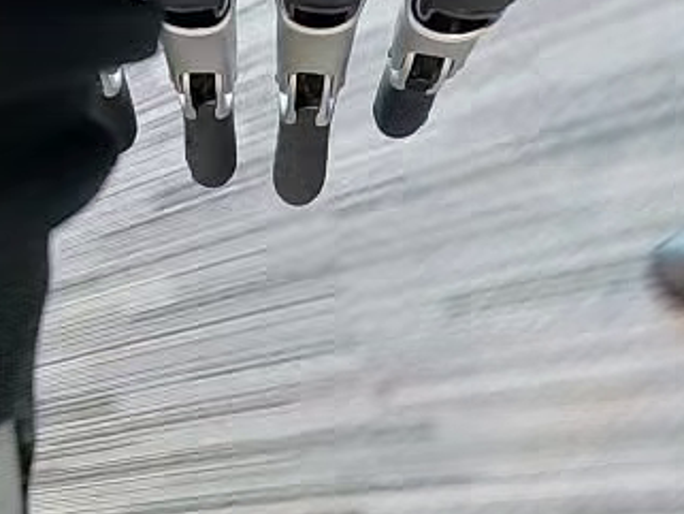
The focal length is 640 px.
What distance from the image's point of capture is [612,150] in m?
0.554

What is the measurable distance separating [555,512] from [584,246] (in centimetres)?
22.0

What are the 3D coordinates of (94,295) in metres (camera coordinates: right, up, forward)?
(-0.308, -0.049, 0.778)

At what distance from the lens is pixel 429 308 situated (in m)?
0.617

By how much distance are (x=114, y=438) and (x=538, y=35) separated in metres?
0.634

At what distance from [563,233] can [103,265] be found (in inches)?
20.37

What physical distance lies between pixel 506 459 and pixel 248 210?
0.339 metres

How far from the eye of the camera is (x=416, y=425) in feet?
2.051

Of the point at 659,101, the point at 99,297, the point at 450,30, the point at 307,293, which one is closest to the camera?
the point at 450,30

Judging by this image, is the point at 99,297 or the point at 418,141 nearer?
the point at 418,141

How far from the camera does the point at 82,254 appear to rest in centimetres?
78.5

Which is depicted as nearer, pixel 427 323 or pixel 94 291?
pixel 427 323

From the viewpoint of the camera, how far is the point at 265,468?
0.691 m

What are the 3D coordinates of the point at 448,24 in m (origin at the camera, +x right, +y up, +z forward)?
(0.018, 0.040, 0.112)

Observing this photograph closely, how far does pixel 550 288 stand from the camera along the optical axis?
1.889ft

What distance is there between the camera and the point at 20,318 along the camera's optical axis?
5.9 cm

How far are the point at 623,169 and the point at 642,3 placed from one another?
0.134 meters

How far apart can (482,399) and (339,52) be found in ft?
1.674

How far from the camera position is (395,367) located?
631 mm

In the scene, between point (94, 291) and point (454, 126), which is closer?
point (454, 126)

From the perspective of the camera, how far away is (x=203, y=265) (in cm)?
71.4

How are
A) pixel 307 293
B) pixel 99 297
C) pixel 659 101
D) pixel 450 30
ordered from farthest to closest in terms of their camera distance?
pixel 99 297 → pixel 307 293 → pixel 659 101 → pixel 450 30

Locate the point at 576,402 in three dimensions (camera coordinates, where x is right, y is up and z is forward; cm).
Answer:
(18.7, -11.6, 57.2)
